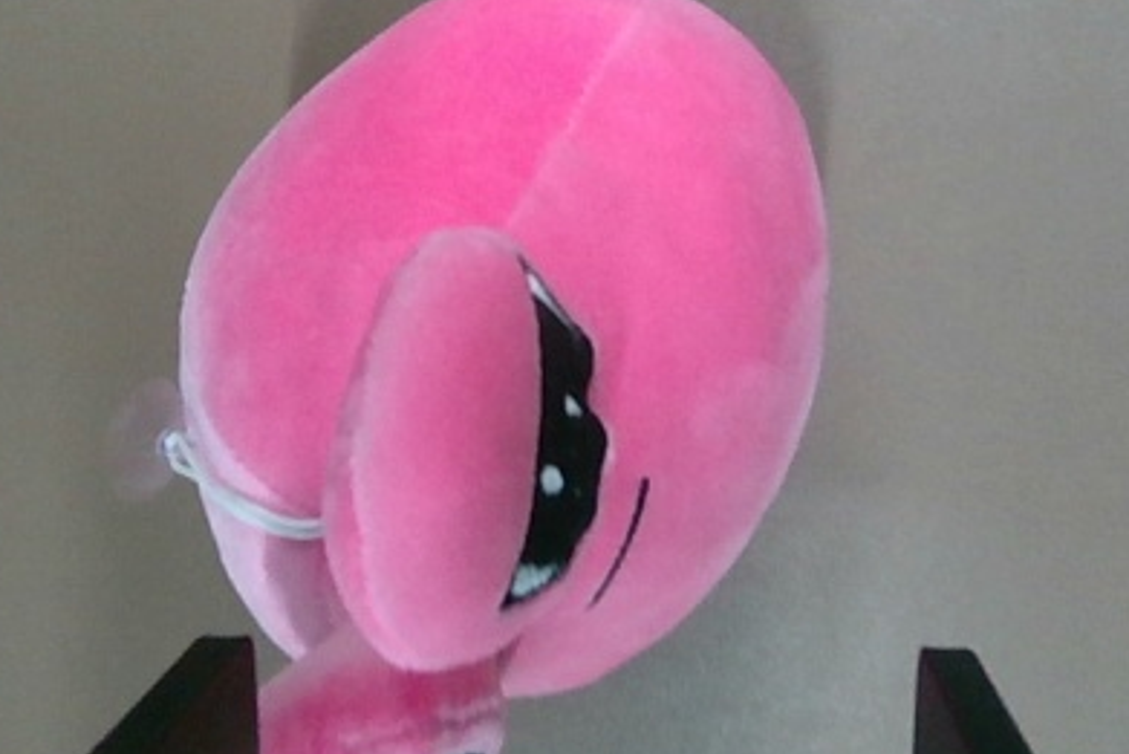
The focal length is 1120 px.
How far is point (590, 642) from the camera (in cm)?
25.0
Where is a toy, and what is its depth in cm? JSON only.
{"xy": [590, 249], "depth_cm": 20.9}
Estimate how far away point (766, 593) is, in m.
0.35
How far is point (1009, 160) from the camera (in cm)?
31.0
